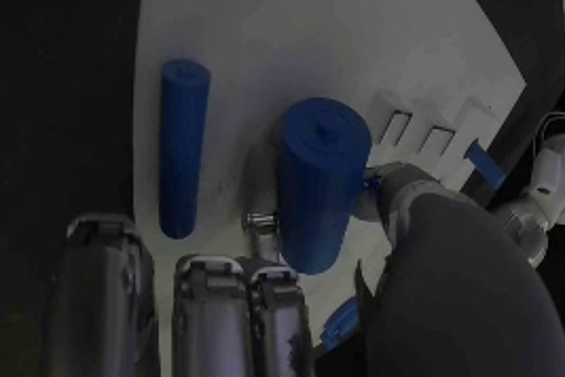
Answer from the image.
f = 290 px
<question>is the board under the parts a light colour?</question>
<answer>Yes, the board is white or light grey.</answer>
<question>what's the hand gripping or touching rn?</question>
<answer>the thicker blue cylinder</answer>
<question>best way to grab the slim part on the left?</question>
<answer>Close the fingers gently on opposite sides near its middle, and keep it from rolling or tipping.</answer>
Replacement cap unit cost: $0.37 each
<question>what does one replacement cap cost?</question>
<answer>$0.37 each</answer>
